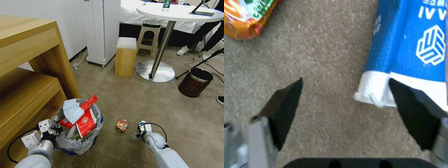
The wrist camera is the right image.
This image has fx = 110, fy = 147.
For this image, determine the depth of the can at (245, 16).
In this image, the depth of the can at (245, 16) is roughly 12.6 centimeters.

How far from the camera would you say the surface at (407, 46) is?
Relative to the camera, the surface at (407, 46) sits at a depth of 13.4 centimeters.

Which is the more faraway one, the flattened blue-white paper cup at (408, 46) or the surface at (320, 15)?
Of the flattened blue-white paper cup at (408, 46) and the surface at (320, 15), the one with the larger depth is the surface at (320, 15).

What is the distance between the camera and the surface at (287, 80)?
Seen from the camera, the surface at (287, 80) lies at a depth of 15.4 centimeters.

